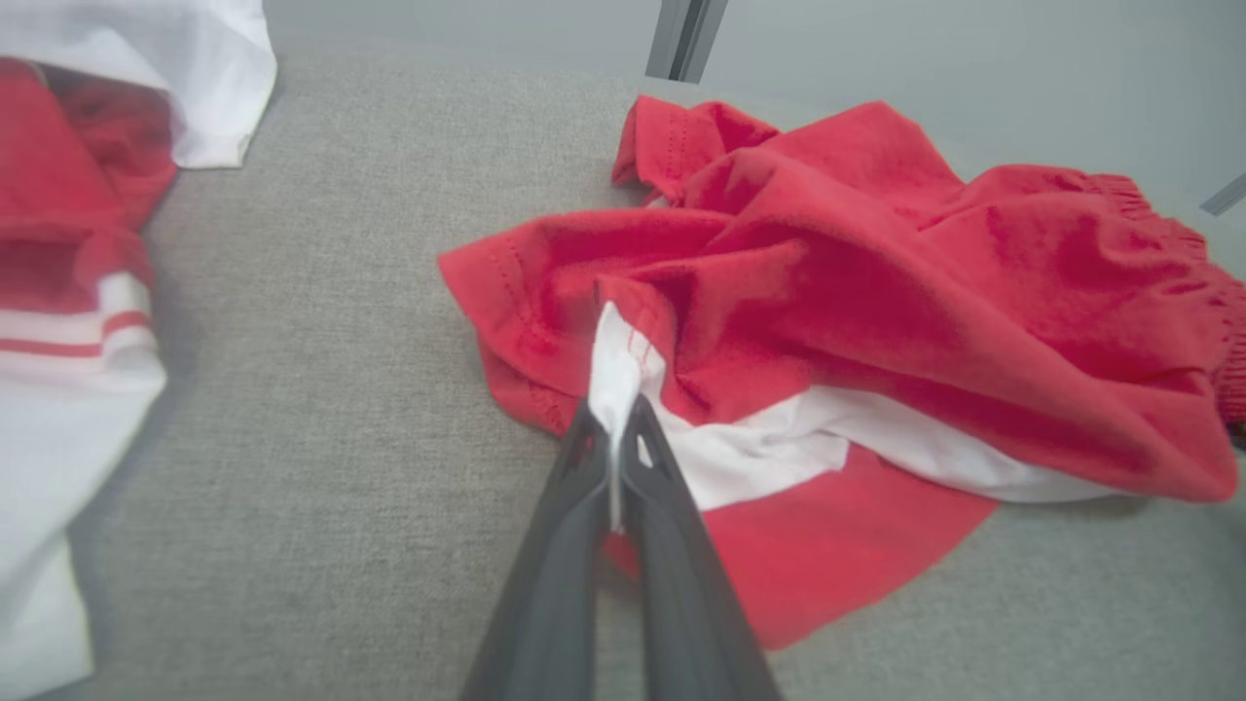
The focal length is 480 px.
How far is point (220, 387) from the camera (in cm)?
12.1
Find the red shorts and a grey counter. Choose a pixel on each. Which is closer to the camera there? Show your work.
Red shorts: pixel (875, 293), depth ~ 11.2 cm
Grey counter: pixel (342, 342), depth ~ 13.5 cm
Depths: 11.2 < 13.5
Answer: red shorts
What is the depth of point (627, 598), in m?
0.117
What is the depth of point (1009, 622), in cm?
13.6
